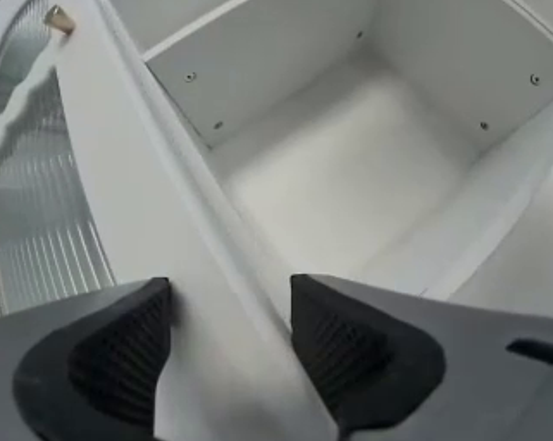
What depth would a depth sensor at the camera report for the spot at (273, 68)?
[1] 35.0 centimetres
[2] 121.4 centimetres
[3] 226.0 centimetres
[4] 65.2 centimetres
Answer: [1] 35.0 centimetres
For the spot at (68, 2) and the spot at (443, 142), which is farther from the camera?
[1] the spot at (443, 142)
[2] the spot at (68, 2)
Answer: [1] the spot at (443, 142)
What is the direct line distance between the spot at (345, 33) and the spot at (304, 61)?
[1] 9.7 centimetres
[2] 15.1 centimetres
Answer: [1] 9.7 centimetres
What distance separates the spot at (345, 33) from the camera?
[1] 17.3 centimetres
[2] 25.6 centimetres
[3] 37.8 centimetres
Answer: [3] 37.8 centimetres
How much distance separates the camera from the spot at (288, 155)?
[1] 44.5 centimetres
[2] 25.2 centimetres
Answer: [1] 44.5 centimetres
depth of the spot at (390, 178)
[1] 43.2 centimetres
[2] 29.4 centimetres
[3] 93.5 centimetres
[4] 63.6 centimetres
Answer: [1] 43.2 centimetres
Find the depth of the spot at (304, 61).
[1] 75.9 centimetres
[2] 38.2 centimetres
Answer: [2] 38.2 centimetres
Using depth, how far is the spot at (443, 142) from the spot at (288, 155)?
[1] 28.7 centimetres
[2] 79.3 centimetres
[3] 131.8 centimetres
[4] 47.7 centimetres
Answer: [1] 28.7 centimetres
